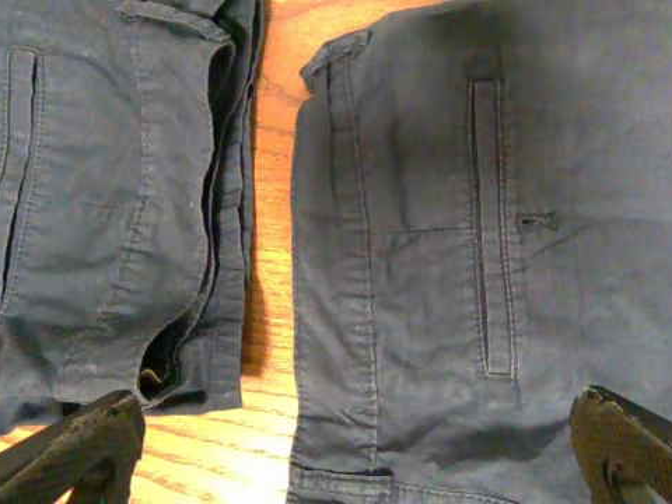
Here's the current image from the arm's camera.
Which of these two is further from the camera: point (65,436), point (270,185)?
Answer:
point (270,185)
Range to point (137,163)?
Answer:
22 centimeters
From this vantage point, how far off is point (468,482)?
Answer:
21 centimeters
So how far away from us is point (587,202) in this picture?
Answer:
22 centimeters
